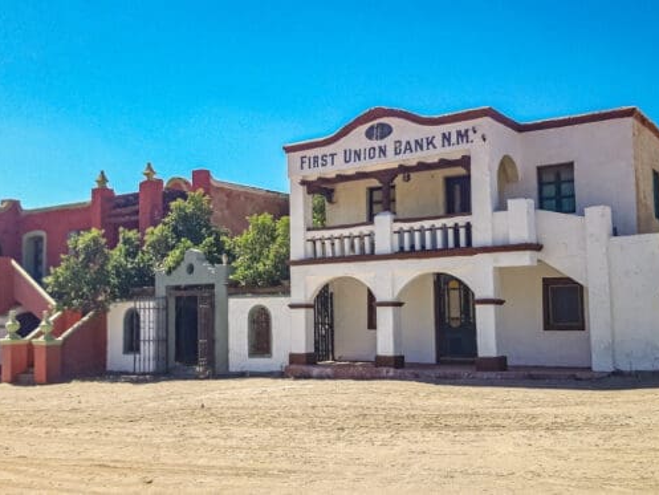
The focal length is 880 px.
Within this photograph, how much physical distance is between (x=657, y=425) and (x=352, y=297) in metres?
10.5

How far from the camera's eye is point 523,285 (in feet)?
64.7

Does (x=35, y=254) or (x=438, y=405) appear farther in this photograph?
(x=35, y=254)

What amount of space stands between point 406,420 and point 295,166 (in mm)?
8866

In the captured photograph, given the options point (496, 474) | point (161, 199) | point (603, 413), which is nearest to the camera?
point (496, 474)

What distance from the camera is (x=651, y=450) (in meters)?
10.6

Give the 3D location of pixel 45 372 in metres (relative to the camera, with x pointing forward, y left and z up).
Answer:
(22.36, 7.33, -3.23)

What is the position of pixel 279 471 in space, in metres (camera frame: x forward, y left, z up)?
(10.26, 0.59, -2.62)

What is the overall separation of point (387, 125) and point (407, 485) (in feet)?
37.8

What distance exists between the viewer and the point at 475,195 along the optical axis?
60.7 ft

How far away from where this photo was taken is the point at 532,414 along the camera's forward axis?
43.7 ft

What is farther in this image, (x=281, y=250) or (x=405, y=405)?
(x=281, y=250)

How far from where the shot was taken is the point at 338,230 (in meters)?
20.3

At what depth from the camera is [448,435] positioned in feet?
40.2

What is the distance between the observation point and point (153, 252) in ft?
78.6

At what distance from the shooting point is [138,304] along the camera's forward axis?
23.1 metres

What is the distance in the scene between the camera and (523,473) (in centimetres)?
976

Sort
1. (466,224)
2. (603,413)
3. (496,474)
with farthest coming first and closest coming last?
(466,224)
(603,413)
(496,474)

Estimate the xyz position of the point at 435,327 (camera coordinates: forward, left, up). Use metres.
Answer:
(20.73, -2.46, -1.85)

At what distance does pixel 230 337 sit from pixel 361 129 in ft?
19.9

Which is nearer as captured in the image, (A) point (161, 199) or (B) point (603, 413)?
(B) point (603, 413)

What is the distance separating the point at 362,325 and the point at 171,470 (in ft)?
37.9

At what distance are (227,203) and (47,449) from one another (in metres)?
16.0
